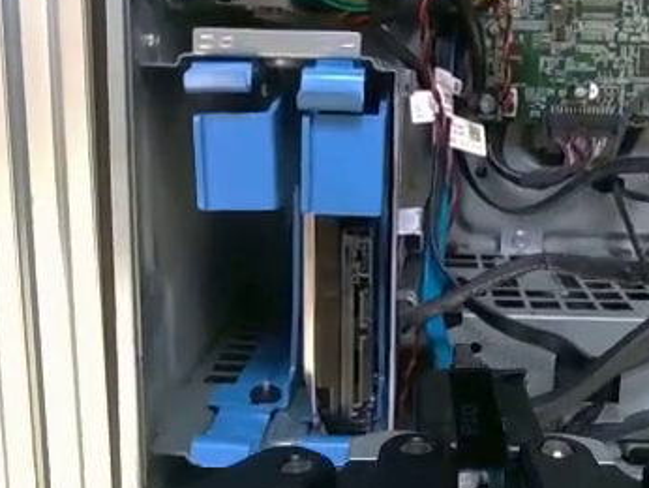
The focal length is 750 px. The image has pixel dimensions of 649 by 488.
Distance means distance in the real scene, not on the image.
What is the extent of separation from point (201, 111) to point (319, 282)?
0.06 m

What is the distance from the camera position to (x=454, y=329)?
263mm

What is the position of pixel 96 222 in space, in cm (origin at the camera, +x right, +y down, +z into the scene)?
(-10.8, -1.1, 37.1)

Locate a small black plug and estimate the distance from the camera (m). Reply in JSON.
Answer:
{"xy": [479, 398], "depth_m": 0.143}

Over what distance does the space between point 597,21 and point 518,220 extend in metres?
0.10

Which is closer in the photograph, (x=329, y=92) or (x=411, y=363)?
(x=329, y=92)

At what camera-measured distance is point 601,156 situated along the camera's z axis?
12.45 inches

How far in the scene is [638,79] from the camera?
0.31 meters

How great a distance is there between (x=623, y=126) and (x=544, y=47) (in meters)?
0.05

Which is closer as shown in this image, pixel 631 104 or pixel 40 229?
pixel 631 104

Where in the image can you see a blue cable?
[432,288]

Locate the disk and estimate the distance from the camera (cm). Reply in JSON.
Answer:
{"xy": [359, 325], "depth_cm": 20.7}

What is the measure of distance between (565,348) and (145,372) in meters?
0.14

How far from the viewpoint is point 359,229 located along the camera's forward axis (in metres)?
0.20

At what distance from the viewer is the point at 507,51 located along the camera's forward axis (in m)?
0.31

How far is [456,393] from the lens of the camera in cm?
14.5

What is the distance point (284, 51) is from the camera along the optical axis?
192mm

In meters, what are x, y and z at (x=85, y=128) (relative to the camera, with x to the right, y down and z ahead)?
(-0.112, -0.055, 0.361)

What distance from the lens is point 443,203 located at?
10.41 inches

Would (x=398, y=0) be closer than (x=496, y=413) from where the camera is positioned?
No
